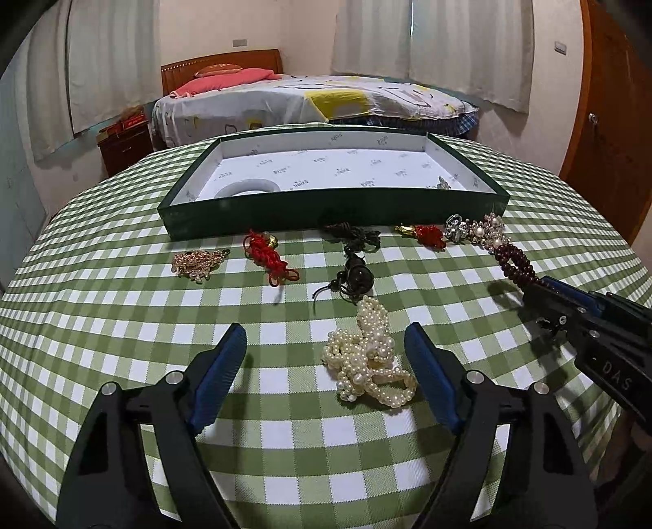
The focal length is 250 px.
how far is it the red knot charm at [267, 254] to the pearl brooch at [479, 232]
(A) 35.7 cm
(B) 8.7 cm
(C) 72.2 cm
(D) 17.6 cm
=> D
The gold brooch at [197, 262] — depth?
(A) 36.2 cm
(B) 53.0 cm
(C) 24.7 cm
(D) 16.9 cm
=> D
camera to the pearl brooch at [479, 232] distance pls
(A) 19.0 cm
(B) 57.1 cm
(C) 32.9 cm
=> A
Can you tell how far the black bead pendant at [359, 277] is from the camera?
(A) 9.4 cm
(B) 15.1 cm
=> B
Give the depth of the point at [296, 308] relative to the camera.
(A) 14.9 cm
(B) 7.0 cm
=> A
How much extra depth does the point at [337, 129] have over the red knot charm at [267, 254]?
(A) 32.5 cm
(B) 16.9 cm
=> B
